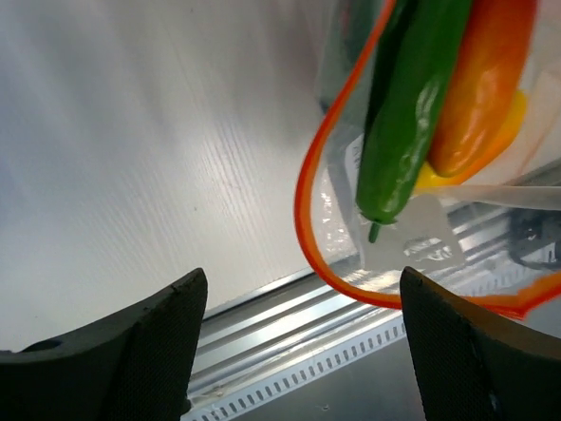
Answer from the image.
Give me the side offset to the green pepper at [400, 135], measured from the fingertips. A rough figure will do. Don't use digits.
right: five centimetres
In this picture, how far from the camera is the green pepper at [400, 135]? A rough figure will do. Don't use digits.
nineteen centimetres
